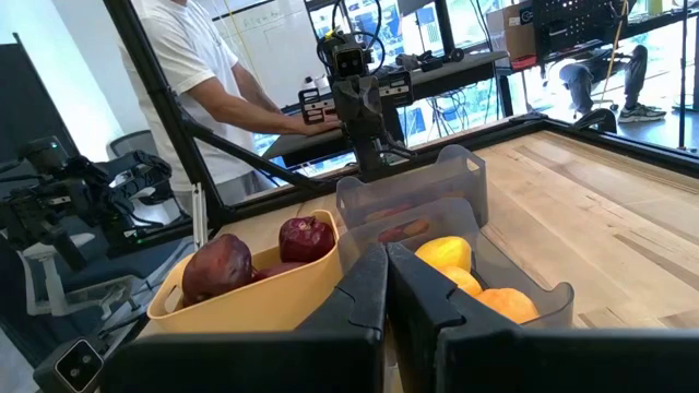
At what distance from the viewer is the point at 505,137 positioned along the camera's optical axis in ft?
2.455

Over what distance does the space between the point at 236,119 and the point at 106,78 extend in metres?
3.277

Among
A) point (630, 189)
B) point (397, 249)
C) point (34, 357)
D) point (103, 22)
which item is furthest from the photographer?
point (103, 22)

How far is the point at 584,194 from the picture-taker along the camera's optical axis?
0.460 m

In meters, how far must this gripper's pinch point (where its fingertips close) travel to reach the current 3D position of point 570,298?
0.153

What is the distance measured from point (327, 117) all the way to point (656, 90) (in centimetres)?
323.4

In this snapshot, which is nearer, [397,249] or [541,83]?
[397,249]

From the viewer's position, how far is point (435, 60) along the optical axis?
1.157m

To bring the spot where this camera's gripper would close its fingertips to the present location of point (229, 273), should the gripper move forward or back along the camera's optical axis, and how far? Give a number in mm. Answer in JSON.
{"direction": "forward", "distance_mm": 229}

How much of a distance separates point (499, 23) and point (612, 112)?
1.730 m

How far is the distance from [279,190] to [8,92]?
7.037 feet

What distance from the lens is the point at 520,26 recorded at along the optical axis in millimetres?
1996

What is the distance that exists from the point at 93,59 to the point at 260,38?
163.5 centimetres

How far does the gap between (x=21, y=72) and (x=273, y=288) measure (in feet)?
8.624

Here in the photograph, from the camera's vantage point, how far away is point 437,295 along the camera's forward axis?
71 millimetres

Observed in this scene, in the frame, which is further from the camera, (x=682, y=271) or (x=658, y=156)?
(x=658, y=156)

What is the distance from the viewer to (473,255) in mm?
362

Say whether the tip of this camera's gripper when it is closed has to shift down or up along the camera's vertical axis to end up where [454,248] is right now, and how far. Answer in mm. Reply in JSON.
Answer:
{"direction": "down", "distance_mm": 29}

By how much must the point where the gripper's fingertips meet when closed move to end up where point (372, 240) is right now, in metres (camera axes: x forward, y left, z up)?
(0.258, -0.006, -0.025)

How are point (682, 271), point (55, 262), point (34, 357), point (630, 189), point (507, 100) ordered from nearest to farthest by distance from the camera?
point (682, 271)
point (630, 189)
point (55, 262)
point (34, 357)
point (507, 100)

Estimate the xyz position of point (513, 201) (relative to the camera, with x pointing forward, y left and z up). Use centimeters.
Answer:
(49.9, -22.1, -0.4)

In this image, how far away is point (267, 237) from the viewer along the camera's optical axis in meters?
0.654

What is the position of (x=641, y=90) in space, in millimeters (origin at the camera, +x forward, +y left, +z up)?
(2756, -2229, 852)

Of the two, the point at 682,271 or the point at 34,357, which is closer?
the point at 682,271

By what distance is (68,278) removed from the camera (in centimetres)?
161.3

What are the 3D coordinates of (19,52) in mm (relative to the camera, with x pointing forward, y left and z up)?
(2031, 1947, 840)

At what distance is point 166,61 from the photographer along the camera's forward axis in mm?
834
